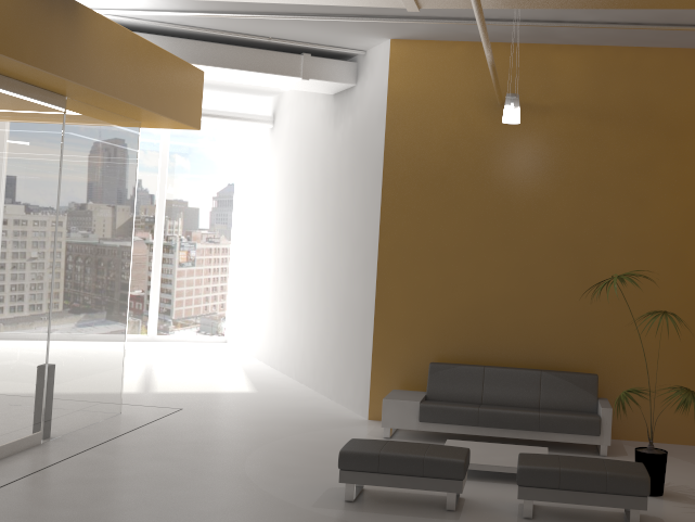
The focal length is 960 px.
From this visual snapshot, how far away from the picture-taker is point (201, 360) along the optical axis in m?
16.1

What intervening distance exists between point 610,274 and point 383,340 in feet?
9.02

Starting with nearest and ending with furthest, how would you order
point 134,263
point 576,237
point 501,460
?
point 501,460
point 576,237
point 134,263

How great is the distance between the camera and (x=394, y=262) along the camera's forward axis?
445 inches

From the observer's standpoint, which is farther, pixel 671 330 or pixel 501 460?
pixel 671 330

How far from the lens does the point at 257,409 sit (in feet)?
38.5

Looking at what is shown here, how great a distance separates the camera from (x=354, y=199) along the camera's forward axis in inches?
483

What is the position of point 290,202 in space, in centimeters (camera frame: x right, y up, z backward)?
(-90, 92, -1518)

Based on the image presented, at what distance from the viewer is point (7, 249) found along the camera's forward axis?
8552 millimetres

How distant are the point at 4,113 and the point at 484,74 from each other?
535cm

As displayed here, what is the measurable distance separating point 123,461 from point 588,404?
488 centimetres

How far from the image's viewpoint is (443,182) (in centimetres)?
1119

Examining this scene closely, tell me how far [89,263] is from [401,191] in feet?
11.8

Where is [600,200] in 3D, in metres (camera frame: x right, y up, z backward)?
(2.90, 0.69, -10.85)

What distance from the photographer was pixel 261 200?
1695 cm

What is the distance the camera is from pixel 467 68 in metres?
11.1

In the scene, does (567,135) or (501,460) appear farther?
(567,135)

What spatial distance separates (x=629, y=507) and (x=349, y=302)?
5562 mm

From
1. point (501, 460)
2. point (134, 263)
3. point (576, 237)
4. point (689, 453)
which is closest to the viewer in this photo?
point (501, 460)

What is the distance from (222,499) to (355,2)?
4099 mm

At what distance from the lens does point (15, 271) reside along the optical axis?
28.6 ft

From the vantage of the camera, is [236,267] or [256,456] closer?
[256,456]

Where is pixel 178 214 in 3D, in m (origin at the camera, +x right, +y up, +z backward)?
(-3.21, 0.90, -18.64)
